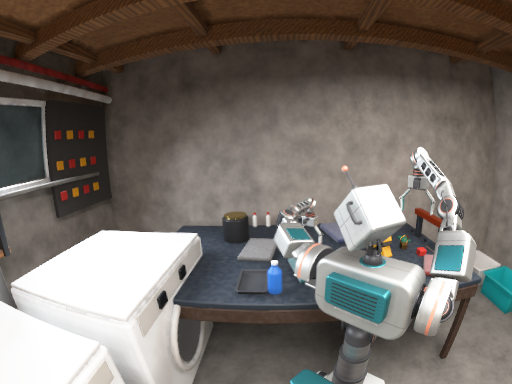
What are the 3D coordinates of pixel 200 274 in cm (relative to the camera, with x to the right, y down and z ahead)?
(-41.7, 62.0, 183.9)

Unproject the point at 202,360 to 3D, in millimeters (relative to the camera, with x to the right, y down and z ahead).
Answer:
(-469, 1478, 1895)

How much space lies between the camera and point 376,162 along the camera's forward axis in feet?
8.893

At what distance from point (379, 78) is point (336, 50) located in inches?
23.07

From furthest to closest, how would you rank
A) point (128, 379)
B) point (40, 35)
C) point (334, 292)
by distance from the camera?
point (40, 35) → point (128, 379) → point (334, 292)

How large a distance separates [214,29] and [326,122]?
1517mm

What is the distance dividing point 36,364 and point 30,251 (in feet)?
5.538

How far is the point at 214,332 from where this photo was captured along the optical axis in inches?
89.99

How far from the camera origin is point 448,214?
29.44 inches

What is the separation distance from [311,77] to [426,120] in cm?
149.5

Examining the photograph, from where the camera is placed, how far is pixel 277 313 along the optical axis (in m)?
1.447

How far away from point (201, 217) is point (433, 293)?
2.677 m

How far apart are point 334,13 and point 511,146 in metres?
2.846

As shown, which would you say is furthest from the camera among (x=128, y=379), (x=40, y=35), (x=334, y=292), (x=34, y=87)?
(x=34, y=87)

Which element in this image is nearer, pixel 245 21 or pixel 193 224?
pixel 245 21

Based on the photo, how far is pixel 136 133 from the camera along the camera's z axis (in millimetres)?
2889

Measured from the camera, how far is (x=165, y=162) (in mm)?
2926

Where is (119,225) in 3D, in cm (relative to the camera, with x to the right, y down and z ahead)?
(-185.9, 45.6, 315.4)

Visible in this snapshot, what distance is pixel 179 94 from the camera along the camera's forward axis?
275.7cm

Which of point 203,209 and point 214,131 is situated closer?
point 214,131

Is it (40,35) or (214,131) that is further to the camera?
(214,131)

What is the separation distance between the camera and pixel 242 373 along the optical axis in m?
1.750

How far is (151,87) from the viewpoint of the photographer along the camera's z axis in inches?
108.83
